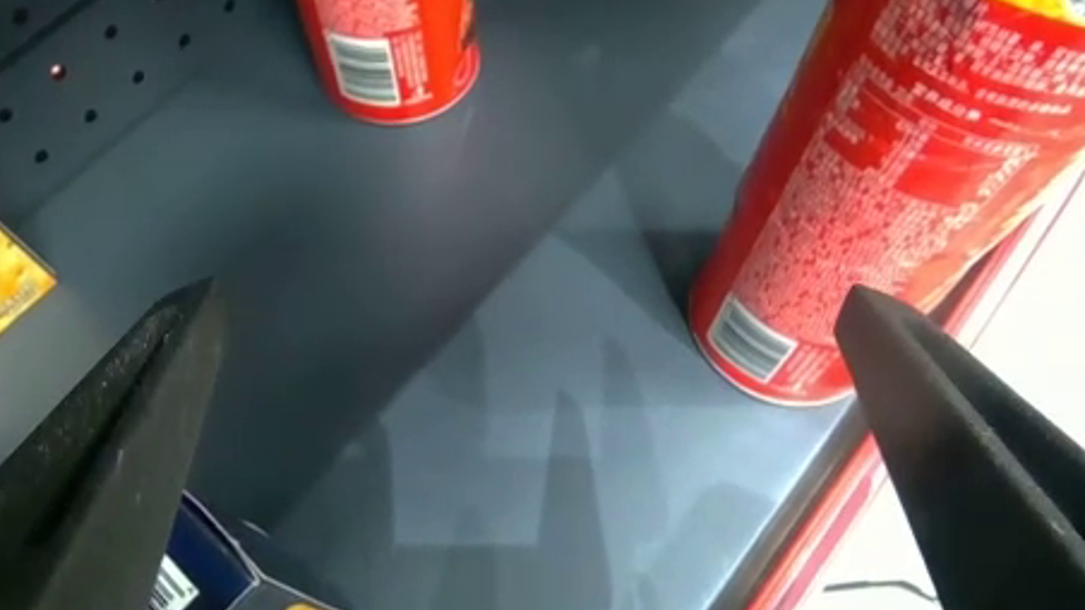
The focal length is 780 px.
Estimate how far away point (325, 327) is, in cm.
28.0
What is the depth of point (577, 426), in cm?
26.3
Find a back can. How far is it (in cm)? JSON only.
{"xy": [387, 8], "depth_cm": 26.8}
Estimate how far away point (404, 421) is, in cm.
26.6
